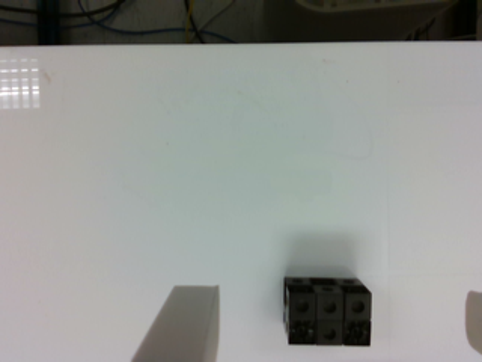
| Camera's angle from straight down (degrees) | 4 degrees |
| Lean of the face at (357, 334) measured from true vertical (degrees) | 84 degrees |
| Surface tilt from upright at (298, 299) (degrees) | 83 degrees |
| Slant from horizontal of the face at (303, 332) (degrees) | 2 degrees |
